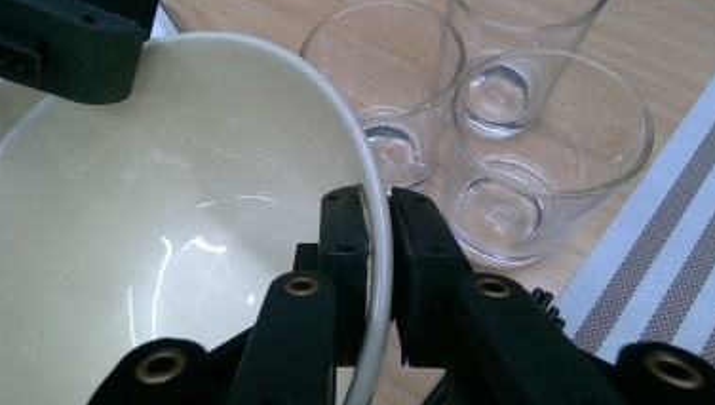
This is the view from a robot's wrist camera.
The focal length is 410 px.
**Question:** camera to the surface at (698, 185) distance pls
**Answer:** 23.5 cm.

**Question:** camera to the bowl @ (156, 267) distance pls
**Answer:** 17.4 cm.

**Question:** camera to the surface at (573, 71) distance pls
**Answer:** 18.0 cm.

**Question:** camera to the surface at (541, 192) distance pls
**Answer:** 14.5 cm.

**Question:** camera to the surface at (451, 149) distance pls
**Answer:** 17.1 cm.

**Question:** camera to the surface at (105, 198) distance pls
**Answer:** 16.9 cm.

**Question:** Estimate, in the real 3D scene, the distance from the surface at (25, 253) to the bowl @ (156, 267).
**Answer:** 4.8 cm.

